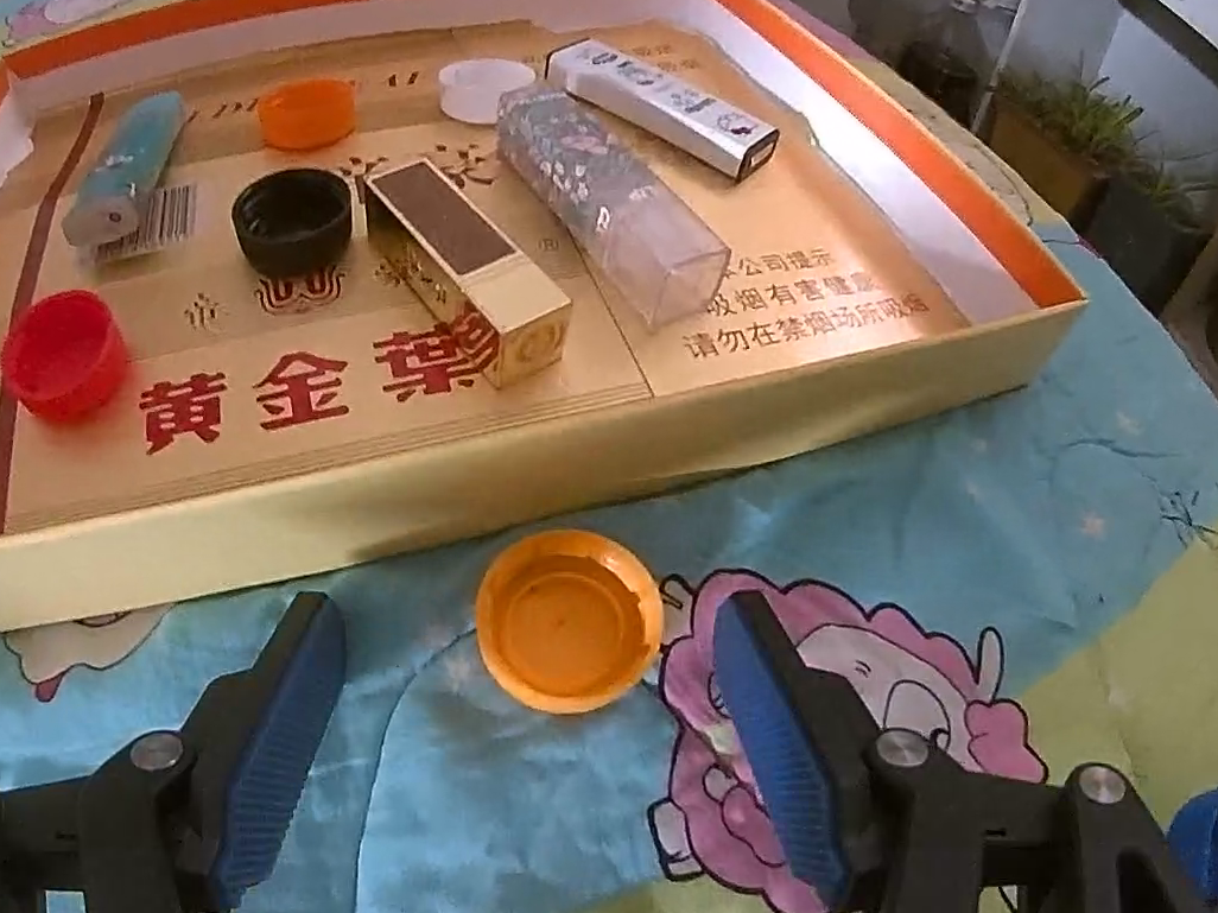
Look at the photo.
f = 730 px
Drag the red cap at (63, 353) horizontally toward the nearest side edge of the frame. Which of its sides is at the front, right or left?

left

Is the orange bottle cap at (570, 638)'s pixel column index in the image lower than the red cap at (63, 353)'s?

no

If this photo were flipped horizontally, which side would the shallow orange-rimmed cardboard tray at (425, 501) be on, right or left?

right

